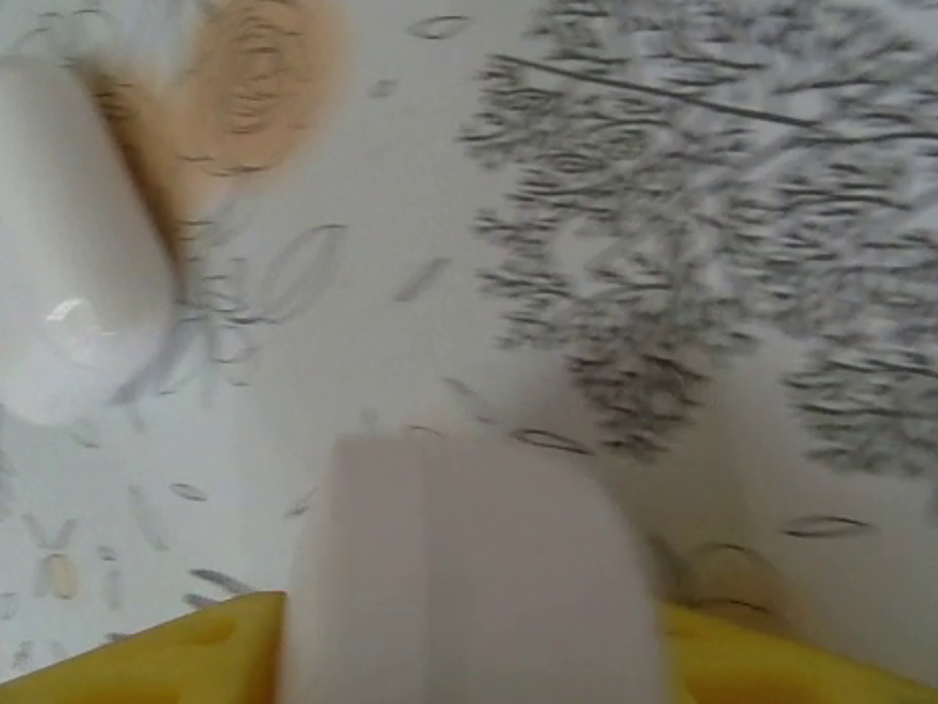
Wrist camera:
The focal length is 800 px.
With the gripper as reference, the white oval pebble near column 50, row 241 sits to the left.
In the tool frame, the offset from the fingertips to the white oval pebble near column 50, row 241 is 57 mm to the left, 32 mm up and 46 mm forward.
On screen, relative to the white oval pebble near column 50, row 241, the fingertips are lower.
